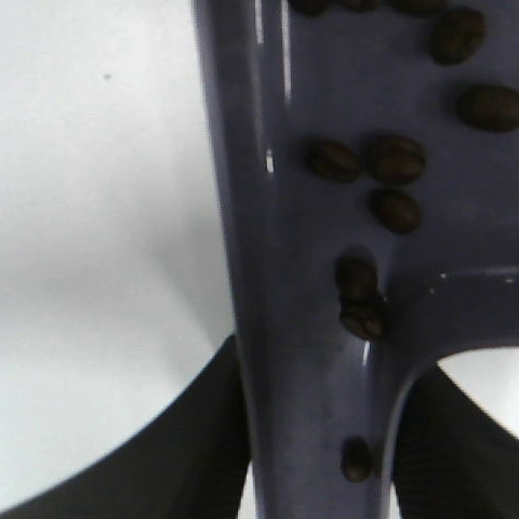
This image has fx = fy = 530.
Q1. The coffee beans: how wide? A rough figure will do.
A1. 0.01m.

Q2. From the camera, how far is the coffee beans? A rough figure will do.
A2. 0.09m.

